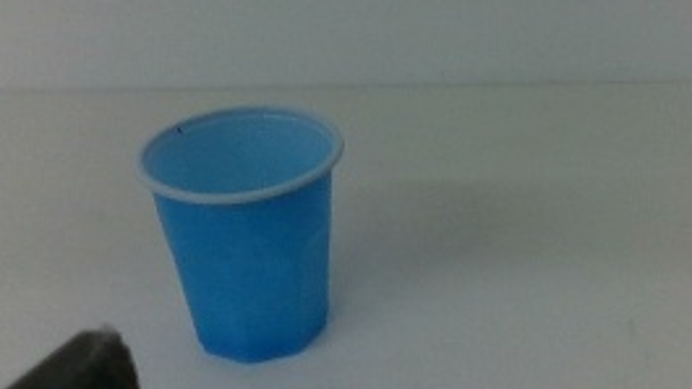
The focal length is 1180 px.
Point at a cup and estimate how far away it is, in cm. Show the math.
Pixel: (236, 168)
Endpoints: (240, 108), (240, 358)
Size in pixels = 358 - 108 = 250 px
Real size ≈ 9.3 cm
Depth = focal length · real size / size in pixels = 1180 · 9.3 / 250 = 43.9 cm
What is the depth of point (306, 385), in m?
0.420
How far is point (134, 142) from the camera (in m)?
0.610
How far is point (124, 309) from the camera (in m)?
0.468
